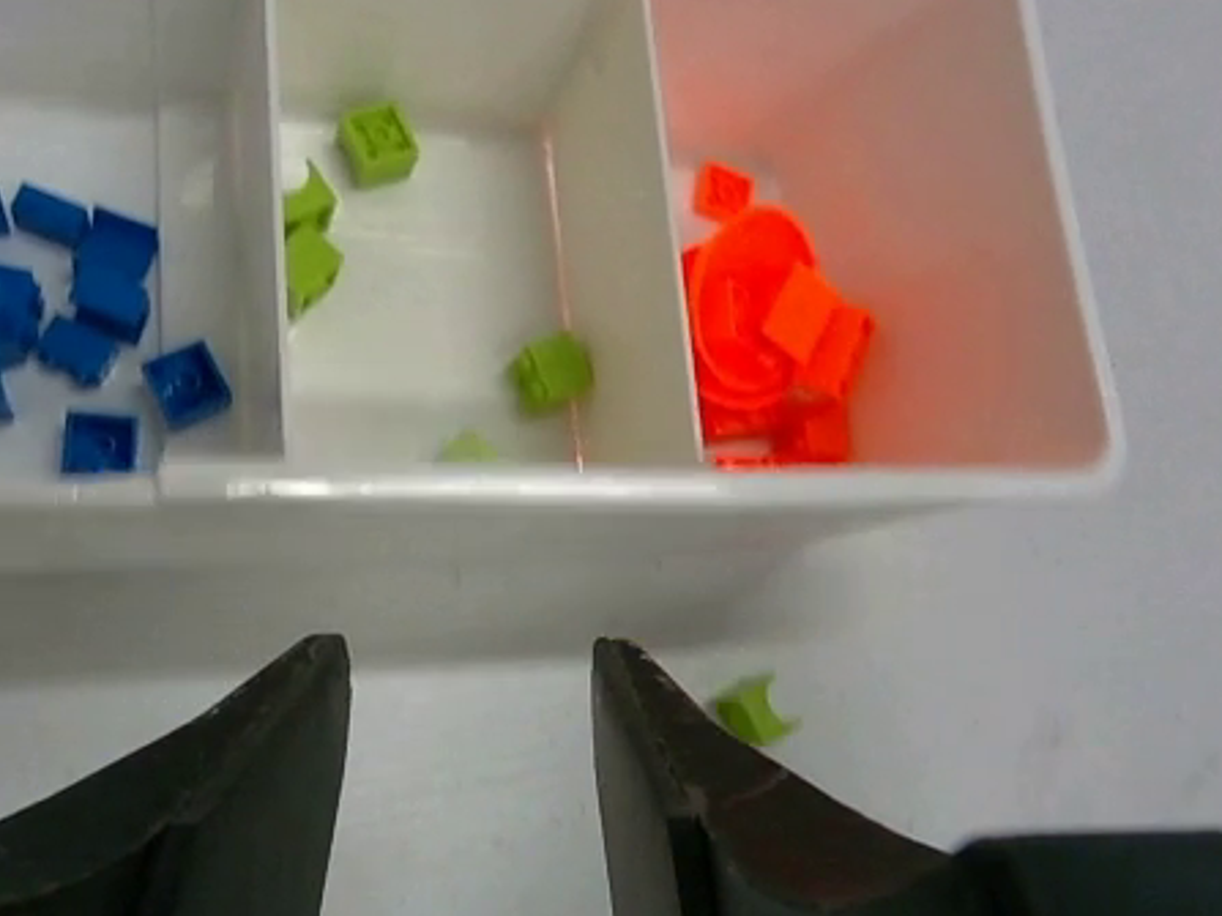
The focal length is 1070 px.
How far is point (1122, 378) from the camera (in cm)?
36.9
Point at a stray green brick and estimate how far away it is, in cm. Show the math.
Position in the image: (750, 709)
Opposite edges: (735, 681), (767, 744)
Apparent size = sqrt((767 - 735)**2 + (744 - 681)**2) = 71 px
Physical size ~ 1.8 cm
Distance from the camera = focal length * physical size / apparent size = 1070 * 1.8 / 71 = 27.1 cm
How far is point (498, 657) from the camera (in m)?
0.28
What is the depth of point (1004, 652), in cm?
32.8
